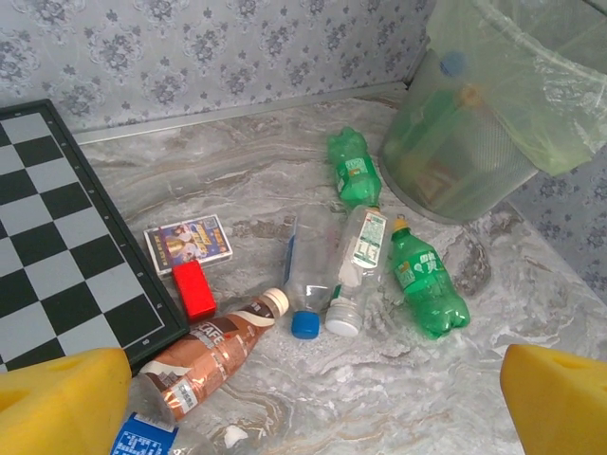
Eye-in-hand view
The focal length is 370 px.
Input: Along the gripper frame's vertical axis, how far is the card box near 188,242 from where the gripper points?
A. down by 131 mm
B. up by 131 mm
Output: A
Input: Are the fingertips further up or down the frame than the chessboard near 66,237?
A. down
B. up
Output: A
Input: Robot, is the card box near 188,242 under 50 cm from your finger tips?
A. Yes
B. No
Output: A
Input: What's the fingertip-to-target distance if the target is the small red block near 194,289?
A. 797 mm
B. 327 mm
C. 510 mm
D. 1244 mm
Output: B
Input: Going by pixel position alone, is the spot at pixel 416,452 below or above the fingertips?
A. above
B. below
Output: B
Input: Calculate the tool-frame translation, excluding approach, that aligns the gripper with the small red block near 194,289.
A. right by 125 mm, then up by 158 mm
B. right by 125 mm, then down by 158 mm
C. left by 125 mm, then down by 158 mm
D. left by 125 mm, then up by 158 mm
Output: C
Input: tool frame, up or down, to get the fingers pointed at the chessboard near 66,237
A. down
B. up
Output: A
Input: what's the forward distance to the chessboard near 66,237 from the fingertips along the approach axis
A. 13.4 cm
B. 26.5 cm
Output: B
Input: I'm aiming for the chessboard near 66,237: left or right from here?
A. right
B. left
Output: B
